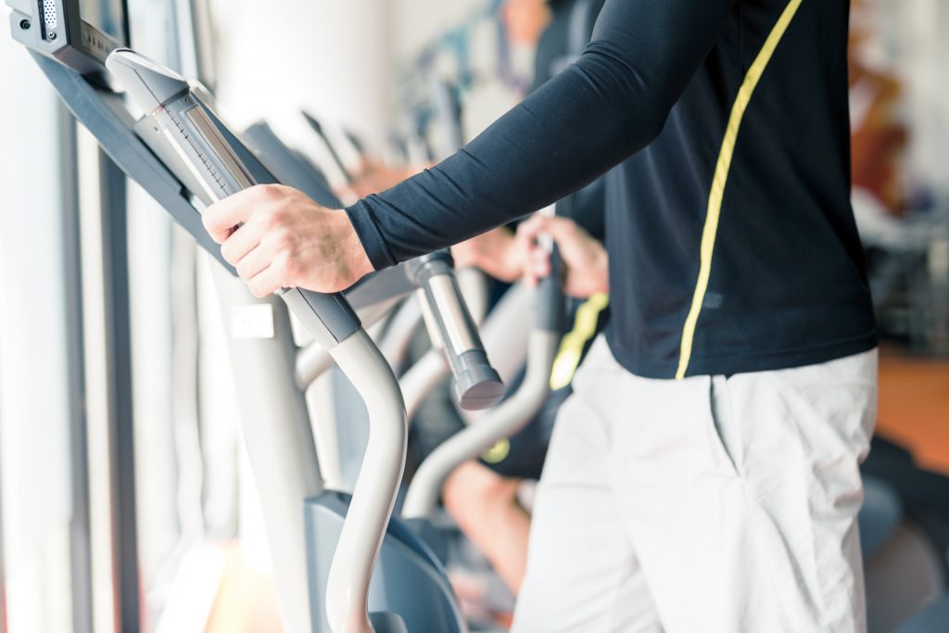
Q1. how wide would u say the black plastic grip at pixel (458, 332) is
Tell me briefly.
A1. I'd say 3.0 centimetres.

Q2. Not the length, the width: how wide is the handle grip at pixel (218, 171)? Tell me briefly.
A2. Approximately 4.6 centimetres.

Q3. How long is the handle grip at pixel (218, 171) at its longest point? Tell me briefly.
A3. 29.1 centimetres or so.

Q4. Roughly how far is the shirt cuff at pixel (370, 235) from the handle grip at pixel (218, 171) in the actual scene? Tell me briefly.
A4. Approximately 14.7 centimetres.

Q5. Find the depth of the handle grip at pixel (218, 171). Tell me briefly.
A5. Roughly 109.7 centimetres.

